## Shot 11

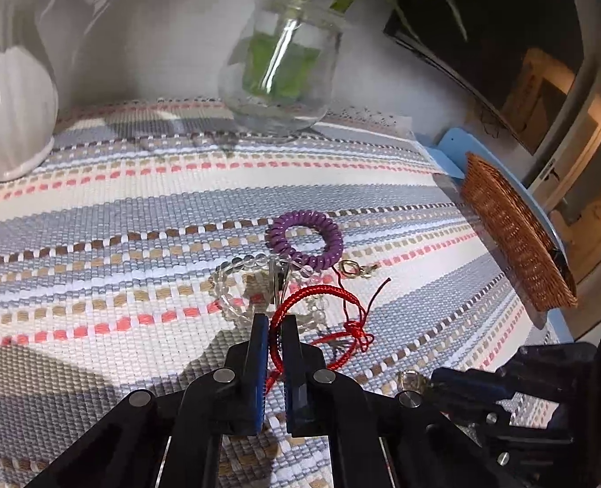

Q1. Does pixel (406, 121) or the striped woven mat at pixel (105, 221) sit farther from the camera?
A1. Pixel (406, 121).

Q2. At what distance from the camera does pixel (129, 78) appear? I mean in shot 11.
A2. 9.2 inches.

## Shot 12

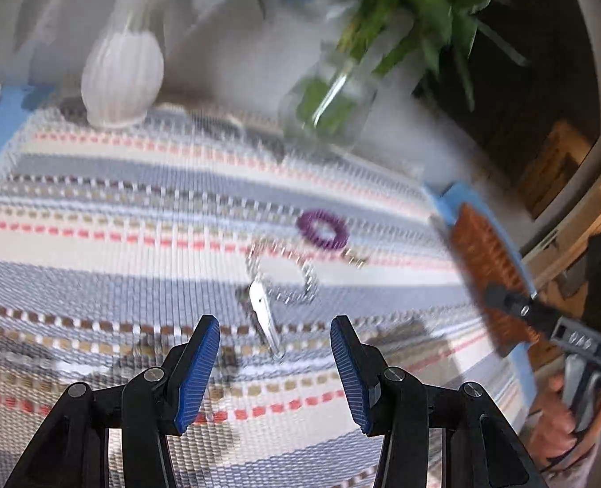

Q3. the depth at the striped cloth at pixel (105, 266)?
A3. 5.9 inches.

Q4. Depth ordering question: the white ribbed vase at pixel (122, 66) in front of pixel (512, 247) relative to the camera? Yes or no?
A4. Yes.

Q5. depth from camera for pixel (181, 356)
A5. 3.2 inches.

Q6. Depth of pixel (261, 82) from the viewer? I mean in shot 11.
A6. 9.4 inches.

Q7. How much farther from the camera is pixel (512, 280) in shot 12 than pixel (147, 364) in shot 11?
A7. 13.9 inches.

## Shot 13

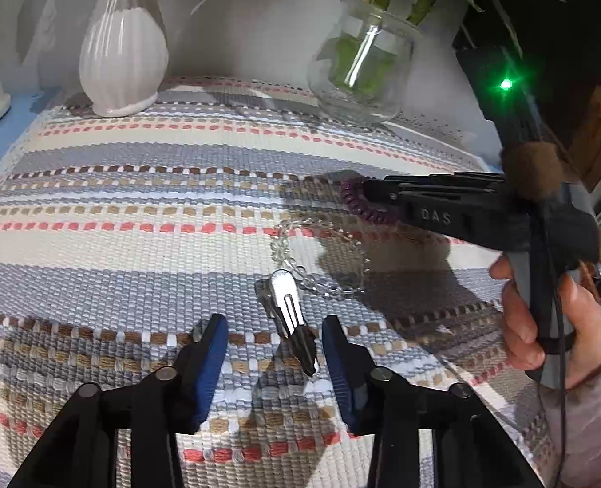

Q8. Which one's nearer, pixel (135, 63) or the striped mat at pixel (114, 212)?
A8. The striped mat at pixel (114, 212).

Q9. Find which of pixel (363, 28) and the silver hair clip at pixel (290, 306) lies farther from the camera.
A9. Pixel (363, 28).

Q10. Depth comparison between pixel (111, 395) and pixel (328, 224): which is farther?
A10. Pixel (328, 224).

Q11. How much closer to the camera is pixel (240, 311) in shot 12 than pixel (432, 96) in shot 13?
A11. 8.4 inches.

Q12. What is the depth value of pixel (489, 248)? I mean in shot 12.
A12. 14.9 inches.

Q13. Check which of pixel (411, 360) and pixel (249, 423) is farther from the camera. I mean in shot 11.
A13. Pixel (411, 360).

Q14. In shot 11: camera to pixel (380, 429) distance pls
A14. 2.5 inches.

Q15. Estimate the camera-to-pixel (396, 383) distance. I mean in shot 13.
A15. 2.9 inches.

